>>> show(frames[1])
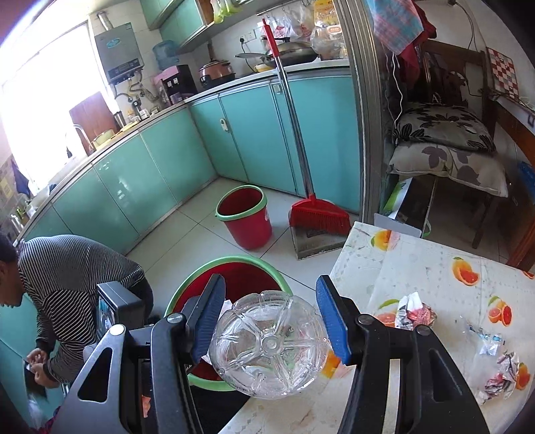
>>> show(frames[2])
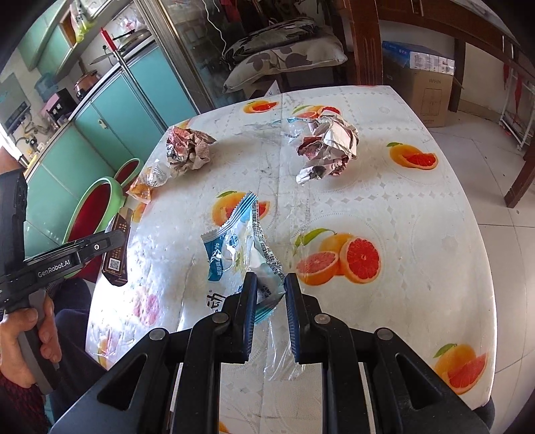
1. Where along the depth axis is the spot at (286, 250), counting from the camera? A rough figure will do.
Around 8 in.
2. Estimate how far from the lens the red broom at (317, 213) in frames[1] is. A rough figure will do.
Close to 35 in.
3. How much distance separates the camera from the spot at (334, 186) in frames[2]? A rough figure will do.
8 in, roughly.
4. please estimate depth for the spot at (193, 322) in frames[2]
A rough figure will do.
Roughly 7 in from the viewpoint.
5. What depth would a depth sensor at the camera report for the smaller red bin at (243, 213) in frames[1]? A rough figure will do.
Somewhere near 33 in.
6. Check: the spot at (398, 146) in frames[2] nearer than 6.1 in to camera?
nope
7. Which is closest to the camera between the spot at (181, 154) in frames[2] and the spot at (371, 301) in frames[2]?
The spot at (371, 301) in frames[2], I think.
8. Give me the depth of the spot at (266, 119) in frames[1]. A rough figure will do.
About 38 in from the camera.
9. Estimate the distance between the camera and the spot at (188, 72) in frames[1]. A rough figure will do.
Depth: 54 in.
